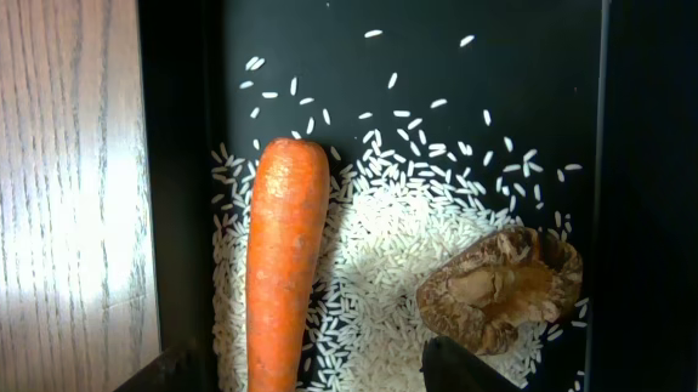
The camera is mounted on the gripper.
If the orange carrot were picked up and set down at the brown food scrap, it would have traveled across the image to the right.
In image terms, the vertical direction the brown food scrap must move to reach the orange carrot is up.
